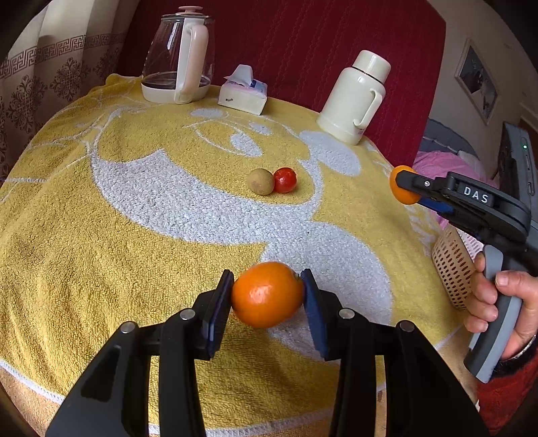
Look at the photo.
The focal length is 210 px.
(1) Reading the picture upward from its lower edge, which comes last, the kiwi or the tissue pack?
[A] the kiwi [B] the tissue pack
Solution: B
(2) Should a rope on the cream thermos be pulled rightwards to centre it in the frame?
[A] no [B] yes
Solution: A
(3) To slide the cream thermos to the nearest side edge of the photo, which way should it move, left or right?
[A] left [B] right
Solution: B
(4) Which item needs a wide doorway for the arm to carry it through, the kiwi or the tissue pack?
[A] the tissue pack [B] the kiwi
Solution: A
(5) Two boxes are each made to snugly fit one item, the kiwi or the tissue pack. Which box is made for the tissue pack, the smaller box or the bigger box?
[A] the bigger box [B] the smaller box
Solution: A
